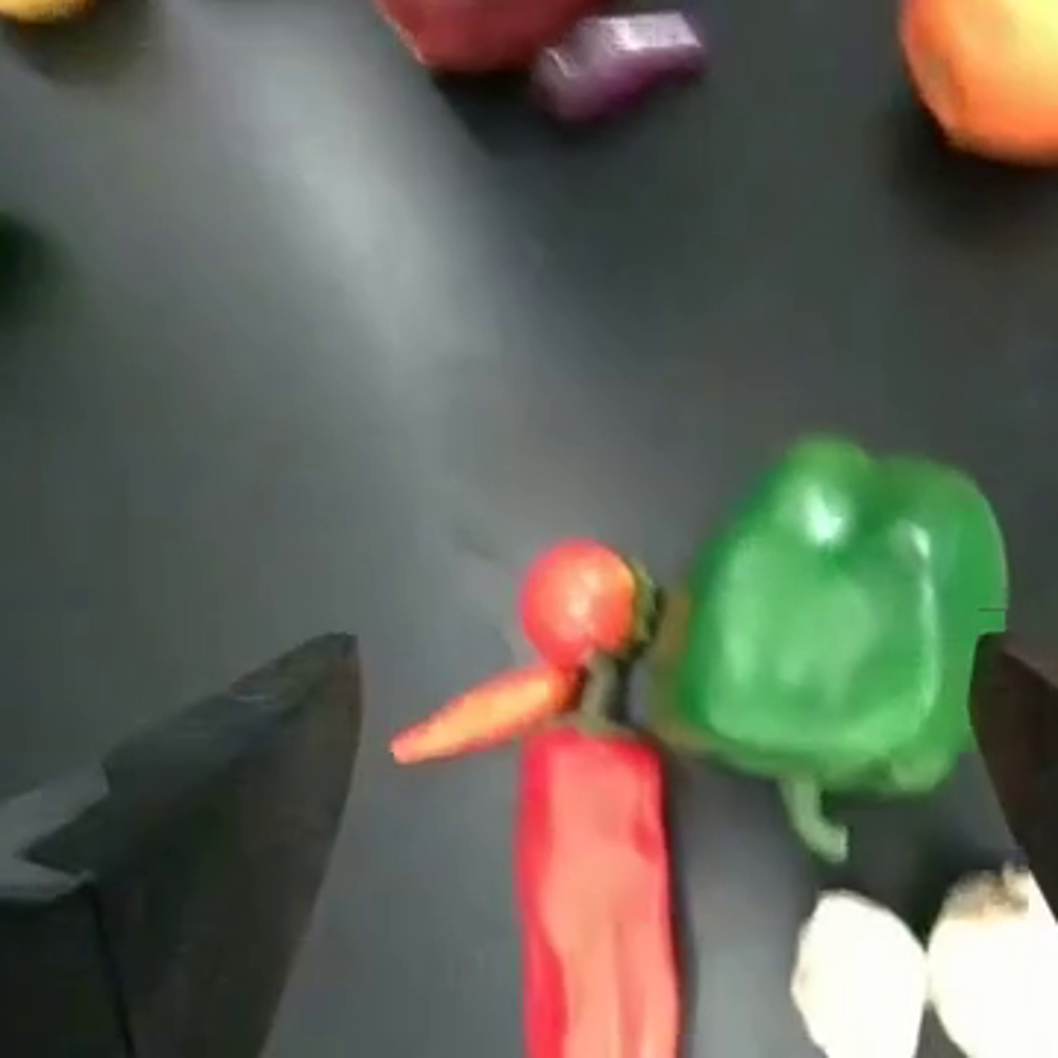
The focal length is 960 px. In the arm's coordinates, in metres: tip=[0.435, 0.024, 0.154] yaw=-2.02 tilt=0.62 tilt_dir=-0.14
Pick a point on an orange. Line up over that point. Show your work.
Orange: at (1038, 72)
Where the gripper would land: (746, 713)
Error right in the picture ≈ 0.074 m
Error up in the picture ≈ 0.151 m
Picture right, in the arm's axes = (cos(yaw), sin(yaw)) = (cos(-2.02), sin(-2.02)) = (-0.434, -0.901)
Picture up, in the arm's axes = (-sin(yaw), cos(yaw)) = (0.901, -0.434)
Move = error right × picture right + error up × picture up = 0.074 × (-0.434, -0.901) + 0.151 × (0.901, -0.434) = (0.104, -0.132) m
Goal = tip + move = (0.435, 0.024) + (0.104, -0.132) = (0.539, -0.108) m
Length of the move = √(0.104² + (-0.132)²) = 0.168 m
Lined up before moving (within 0.02 m)? 0.168 ≥ 0.02, so no
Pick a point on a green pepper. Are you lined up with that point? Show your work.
Green pepper: at (836, 612)
Where the gripper would land: (746, 713)
Error right in the picture ≈ 0.019 m
Error up in the picture ≈ 0.019 m
Picture right, in the arm's axes = (cos(yaw), sin(yaw)) = (cos(-2.02), sin(-2.02)) = (-0.434, -0.901)
Picture up, in the arm's axes = (-sin(yaw), cos(yaw)) = (0.901, -0.434)
Move = error right × picture right + error up × picture up = 0.019 × (-0.434, -0.901) + 0.019 × (0.901, -0.434) = (0.009, -0.025) m
Goal = tip + move = (0.435, 0.024) + (0.009, -0.025) = (0.444, -0.001) m
Length of the move = √(0.009² + (-0.025)²) = 0.027 m
Lined up (within 0.02 m)? 0.027 ≥ 0.02, so no
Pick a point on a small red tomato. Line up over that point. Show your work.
Small red tomato: at (583, 583)
Where the gripper would land: (746, 713)
Error right in the picture ≈ -0.043 m
Error up in the picture ≈ 0.034 m
Picture right, in the arm's axes = (cos(yaw), sin(yaw)) = (cos(-2.02), sin(-2.02)) = (-0.434, -0.901)
Picture up, in the arm's axes = (-sin(yaw), cos(yaw)) = (0.901, -0.434)
Move = error right × picture right + error up × picture up = -0.043 × (-0.434, -0.901) + 0.034 × (0.901, -0.434) = (0.049, 0.024) m
Goal = tip + move = (0.435, 0.024) + (0.049, 0.024) = (0.484, 0.048) m
Length of the move = √(0.049² + 0.024²) = 0.055 m
Lined up before moving (within 0.02 m)? 0.055 ≥ 0.02, so no
